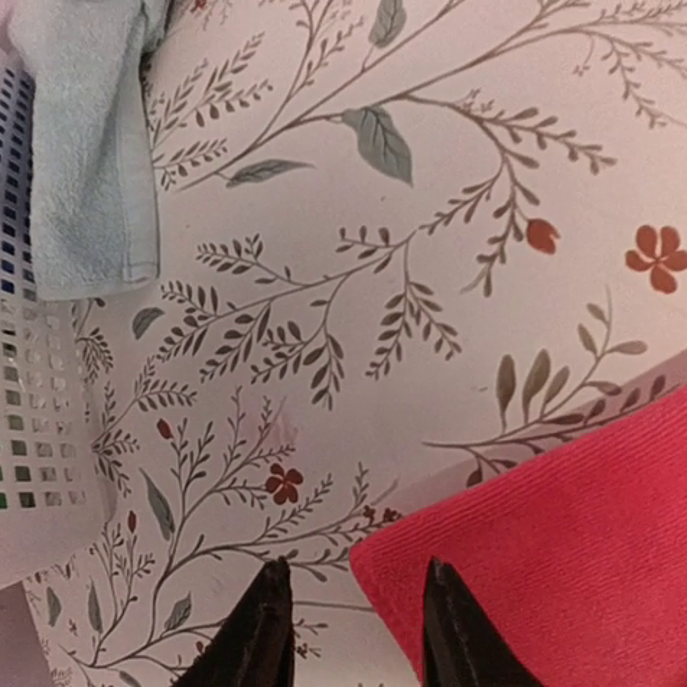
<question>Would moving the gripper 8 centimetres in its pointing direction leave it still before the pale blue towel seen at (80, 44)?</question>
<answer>yep</answer>
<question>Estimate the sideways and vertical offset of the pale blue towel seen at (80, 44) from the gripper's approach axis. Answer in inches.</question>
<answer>5.0 inches left and 5.2 inches up</answer>
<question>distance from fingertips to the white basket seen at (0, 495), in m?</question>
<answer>0.140 metres</answer>
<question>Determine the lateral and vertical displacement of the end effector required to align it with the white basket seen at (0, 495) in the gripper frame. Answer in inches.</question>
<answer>5.2 inches left and 1.1 inches down</answer>
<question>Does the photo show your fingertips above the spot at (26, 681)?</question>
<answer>yep</answer>
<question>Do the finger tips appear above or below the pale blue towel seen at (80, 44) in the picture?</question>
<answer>below</answer>
